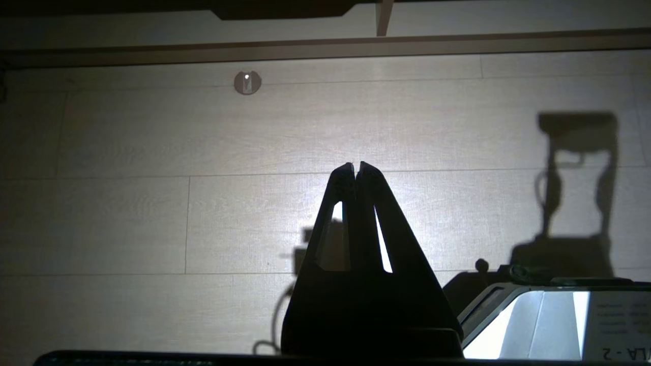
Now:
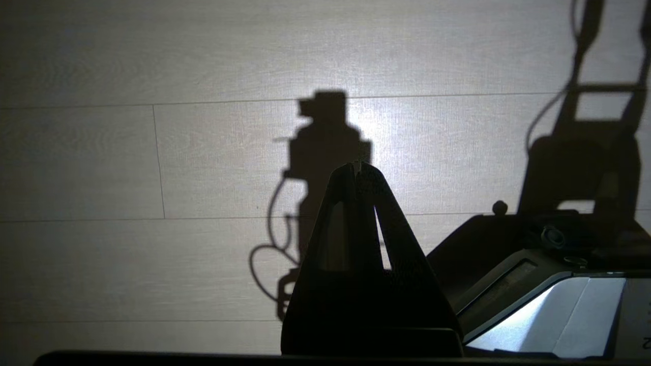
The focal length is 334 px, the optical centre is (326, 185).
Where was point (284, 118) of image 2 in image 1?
[295, 188]
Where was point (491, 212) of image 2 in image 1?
[474, 269]
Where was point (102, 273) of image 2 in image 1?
[118, 327]
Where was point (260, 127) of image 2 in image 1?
[275, 195]
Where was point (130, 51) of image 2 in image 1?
[179, 136]
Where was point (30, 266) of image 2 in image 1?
[53, 319]
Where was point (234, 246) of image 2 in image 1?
[244, 301]
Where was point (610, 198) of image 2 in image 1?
[577, 256]
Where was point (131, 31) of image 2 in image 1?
[182, 122]
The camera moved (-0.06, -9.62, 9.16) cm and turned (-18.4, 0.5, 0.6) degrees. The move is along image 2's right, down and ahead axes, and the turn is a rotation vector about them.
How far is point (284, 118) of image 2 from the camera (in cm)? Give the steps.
Match in image 1: (295, 188)
Lens distortion: small
Corrected for the turn = (295, 188) rotated by (18.4, -0.5, -0.6) degrees = (290, 78)
Parallax in y = 78 - 118 = -40 px
Pixels from centre = 78 - 185 = -107 px
Depth = (focal length × move down - pixels from centre × move ahead) / parallax = (334 × (-9.62) - (-107) × 9.16) / (-40) = (-3213.08 - (-980.12)) / (-40) = -2232.96 / (-40) = 55.8 cm
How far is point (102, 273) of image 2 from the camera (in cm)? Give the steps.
Match in image 1: (118, 327)
Lens distortion: small
Corrected for the turn = (118, 327) rotated by (18.4, -0.5, -0.6) degrees = (131, 214)
Parallax in y = 214 - 273 = -59 px
Pixels from centre = 214 - 185 = 29 px
Depth = (focal length × move down - pixels from centre × move ahead) / parallax = (334 × (-9.62) - 29 × 9.16) / (-59) = (-3213.08 - 265.64) / (-59) = -3478.72 / (-59) = 59.0 cm
